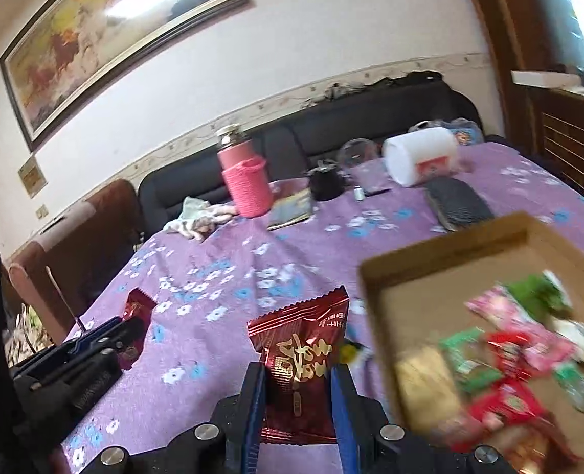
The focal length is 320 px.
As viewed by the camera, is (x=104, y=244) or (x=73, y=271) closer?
(x=73, y=271)

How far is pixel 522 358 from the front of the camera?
15.8 cm

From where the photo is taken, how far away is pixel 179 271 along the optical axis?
0.53m

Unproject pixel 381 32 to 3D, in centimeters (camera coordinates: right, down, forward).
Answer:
(46.2, -112.6, 138.2)

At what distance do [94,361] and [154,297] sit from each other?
0.34 metres

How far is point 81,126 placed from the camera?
67.78 inches

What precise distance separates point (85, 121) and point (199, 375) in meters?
2.16

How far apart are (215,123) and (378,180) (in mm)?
1413

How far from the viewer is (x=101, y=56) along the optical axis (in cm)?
149.1

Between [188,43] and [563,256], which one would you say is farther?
[188,43]

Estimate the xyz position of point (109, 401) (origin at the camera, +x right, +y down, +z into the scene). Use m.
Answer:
(-0.219, 0.185, 0.287)

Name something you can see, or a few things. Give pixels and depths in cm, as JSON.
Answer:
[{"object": "open brown cardboard box", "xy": [432, 250], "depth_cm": 28.7}, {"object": "dark red foil snack packet", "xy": [302, 362], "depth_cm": 11.9}]

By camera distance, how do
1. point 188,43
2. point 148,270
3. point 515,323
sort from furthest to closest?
point 188,43
point 148,270
point 515,323

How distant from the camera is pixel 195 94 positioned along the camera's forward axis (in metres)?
1.63

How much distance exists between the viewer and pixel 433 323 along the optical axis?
0.790ft

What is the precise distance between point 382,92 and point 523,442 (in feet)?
5.12

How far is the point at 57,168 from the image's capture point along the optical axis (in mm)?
1855

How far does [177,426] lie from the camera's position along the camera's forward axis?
9.15 inches
